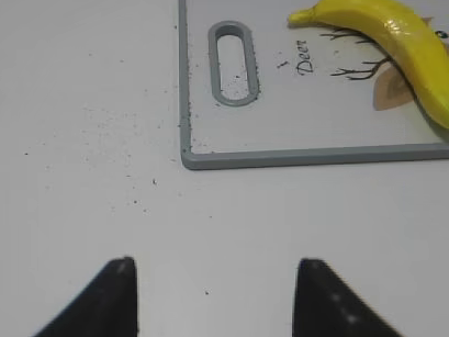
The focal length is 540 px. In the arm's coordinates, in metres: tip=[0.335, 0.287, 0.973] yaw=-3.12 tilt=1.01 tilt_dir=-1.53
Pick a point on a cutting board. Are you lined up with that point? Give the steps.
Cutting board: pixel (357, 156)
Going straight down, the gripper lands: below the picture
Gap right in the picture ≈ 0.103 m
Gap up in the picture ≈ 0.203 m
Picture right, in the arm's axes = (cos(yaw), sin(yaw)) = (cos(-3.12), sin(-3.12)) = (-1.000, -0.022)
Picture up, in the arm's axes = (-sin(yaw), cos(yaw)) = (0.022, -1.000)
Move = gap right × picture right + gap up × picture up = 0.103 × (-1.000, -0.022) + 0.203 × (0.022, -1.000) = (-0.099, -0.205) m
Goal = tip + move = (0.335, 0.287) + (-0.099, -0.205) = (0.236, 0.082) m
Distance to move = √((-0.099)² + (-0.205)²) = 0.228 m
Lined up (within 0.02 m)? 0.228 ≥ 0.02, so no
